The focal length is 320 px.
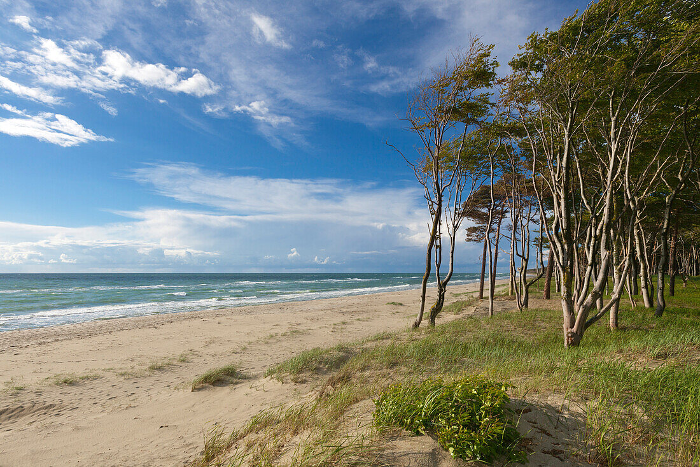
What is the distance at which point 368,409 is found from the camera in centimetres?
405

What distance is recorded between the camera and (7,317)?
62.6ft

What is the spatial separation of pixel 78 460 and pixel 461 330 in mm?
9181

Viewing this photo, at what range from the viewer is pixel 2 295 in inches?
1248

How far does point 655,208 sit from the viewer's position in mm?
13844

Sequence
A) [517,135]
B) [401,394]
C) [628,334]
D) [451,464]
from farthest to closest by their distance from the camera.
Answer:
[517,135] > [628,334] > [401,394] > [451,464]

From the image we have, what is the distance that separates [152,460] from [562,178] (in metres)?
9.41

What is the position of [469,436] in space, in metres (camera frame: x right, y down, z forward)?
(1.08, 1.82, 2.84)

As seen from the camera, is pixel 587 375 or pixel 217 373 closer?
pixel 587 375

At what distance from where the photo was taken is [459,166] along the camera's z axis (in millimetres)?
12227

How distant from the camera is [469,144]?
12570 millimetres

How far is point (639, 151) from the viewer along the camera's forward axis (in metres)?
10.2

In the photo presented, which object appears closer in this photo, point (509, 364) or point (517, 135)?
point (509, 364)

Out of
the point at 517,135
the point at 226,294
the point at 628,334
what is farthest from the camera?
the point at 226,294

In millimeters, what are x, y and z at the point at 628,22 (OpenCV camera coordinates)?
(6529, -4940, 7406)

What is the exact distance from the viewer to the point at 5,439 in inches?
196

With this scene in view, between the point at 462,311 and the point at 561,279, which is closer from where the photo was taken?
the point at 561,279

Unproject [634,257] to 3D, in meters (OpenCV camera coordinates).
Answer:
(19.39, 1.65, 21.50)

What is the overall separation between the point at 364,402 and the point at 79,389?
7.19 m

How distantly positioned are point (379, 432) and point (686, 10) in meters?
11.0

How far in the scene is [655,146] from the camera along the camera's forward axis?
1022 centimetres

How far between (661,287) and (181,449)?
15.6 m

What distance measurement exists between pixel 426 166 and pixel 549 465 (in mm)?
10132
